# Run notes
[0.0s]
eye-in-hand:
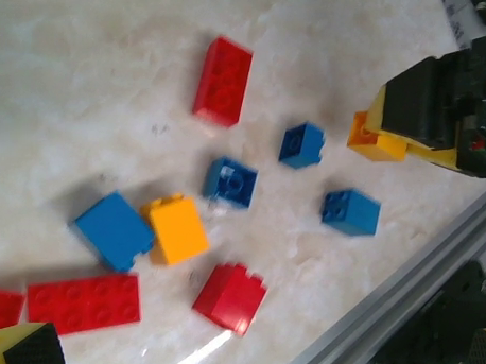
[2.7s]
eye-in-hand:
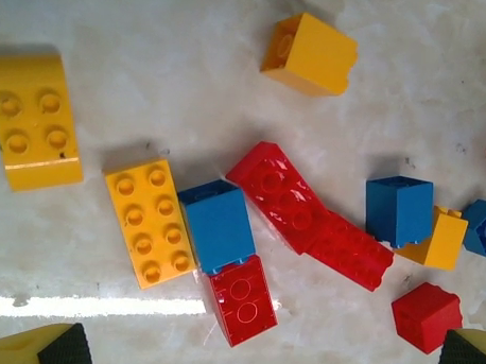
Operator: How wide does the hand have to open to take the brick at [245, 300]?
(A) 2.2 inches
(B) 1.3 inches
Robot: (B)
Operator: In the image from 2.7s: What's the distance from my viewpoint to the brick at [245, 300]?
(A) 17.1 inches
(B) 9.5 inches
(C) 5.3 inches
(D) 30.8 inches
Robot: (B)
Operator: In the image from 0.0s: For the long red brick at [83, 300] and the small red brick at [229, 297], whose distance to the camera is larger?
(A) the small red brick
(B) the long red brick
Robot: (A)
